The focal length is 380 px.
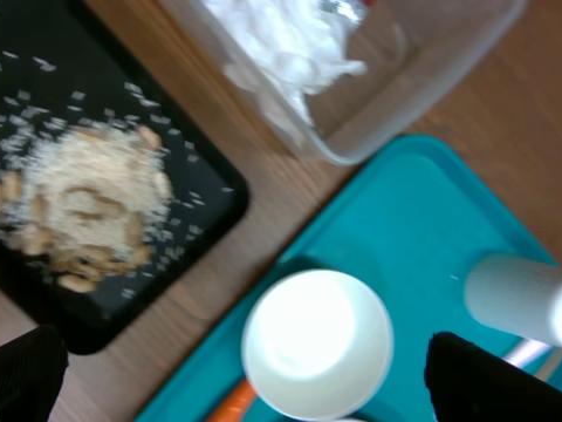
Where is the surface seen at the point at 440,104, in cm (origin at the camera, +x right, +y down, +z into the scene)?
(15.0, -10.0, 37.3)

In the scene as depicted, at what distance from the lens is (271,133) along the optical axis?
33.6 cm

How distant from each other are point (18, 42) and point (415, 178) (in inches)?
14.09

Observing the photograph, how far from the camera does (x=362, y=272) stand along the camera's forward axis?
1.170 feet

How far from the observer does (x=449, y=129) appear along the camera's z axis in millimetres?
375

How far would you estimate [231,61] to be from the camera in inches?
12.19

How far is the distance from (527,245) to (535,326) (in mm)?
94

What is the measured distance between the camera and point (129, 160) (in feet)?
0.986

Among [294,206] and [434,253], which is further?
[434,253]

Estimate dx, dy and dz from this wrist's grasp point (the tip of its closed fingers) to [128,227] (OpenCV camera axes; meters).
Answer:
(-0.115, -0.020, 0.205)

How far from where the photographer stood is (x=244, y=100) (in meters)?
0.329

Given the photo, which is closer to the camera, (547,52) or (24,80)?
(24,80)

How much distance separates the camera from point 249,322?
0.289 m

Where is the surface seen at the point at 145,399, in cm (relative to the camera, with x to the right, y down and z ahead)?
(-11.8, 16.4, 32.0)

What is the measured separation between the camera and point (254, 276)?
1.107ft

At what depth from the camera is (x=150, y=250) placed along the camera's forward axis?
312 mm

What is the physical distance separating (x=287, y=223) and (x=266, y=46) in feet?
0.483

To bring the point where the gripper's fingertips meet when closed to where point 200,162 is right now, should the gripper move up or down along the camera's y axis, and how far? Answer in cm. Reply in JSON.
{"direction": "up", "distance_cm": 7.5}

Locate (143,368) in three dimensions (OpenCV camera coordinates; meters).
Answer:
(-0.119, 0.136, 0.318)

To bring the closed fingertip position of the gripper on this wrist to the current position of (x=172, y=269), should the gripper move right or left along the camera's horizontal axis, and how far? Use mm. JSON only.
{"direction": "left", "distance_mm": 83}

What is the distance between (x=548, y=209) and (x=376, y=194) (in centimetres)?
18.8

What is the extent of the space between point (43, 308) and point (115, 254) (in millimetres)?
67

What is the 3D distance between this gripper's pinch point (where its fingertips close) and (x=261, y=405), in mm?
282

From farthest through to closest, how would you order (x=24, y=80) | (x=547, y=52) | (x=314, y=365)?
(x=547, y=52), (x=314, y=365), (x=24, y=80)

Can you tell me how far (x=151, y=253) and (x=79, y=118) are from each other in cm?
12.5

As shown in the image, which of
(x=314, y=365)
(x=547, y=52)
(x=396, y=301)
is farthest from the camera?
(x=547, y=52)

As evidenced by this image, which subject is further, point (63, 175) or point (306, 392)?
point (306, 392)
